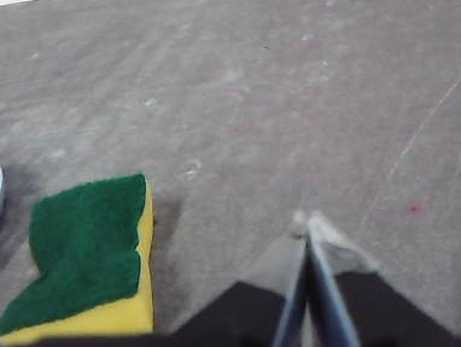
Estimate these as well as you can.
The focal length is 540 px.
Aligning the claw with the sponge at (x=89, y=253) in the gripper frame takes 4.4 in left and 3.5 in down.
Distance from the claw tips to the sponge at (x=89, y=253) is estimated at 7.3 in.
